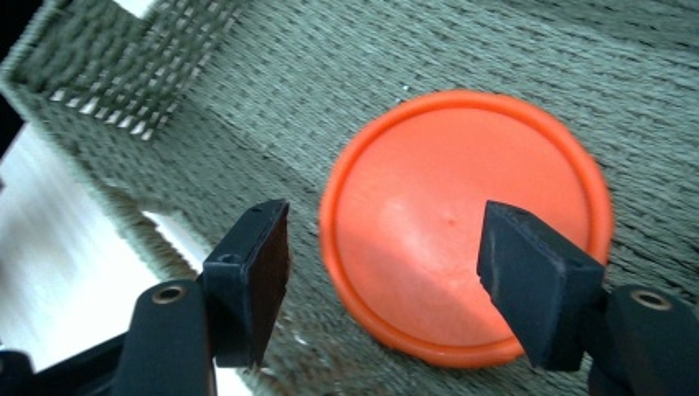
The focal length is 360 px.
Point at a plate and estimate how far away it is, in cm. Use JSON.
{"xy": [446, 205], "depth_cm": 19.9}
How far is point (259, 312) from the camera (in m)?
0.077
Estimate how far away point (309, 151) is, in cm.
26.4
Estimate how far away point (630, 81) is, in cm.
19.4
